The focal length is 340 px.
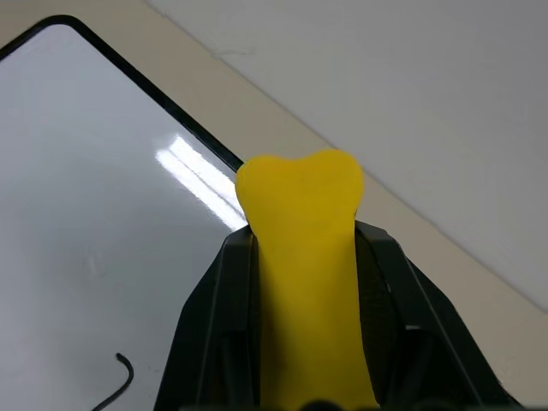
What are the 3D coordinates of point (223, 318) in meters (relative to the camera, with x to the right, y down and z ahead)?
(-0.009, 0.021, 0.063)

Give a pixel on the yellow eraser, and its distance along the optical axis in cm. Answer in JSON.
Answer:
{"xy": [300, 205], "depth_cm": 9.0}

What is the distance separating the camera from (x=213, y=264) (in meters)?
0.078

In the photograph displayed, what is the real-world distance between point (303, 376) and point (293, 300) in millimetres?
18

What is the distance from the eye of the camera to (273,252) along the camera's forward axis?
3.40 inches

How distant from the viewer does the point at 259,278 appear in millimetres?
85

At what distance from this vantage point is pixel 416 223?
14.9 cm

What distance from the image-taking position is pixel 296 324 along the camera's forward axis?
82 mm

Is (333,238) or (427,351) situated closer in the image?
(427,351)

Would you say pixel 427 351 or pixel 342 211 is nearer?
pixel 427 351

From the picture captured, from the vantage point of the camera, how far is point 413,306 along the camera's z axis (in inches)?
2.50

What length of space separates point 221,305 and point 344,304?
0.110 feet

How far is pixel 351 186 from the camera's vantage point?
0.301 feet

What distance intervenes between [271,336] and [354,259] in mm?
28

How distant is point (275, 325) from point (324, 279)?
17mm

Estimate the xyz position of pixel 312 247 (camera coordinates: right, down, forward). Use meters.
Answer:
(0.011, 0.011, 0.087)

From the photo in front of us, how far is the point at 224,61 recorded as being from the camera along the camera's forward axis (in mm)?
171
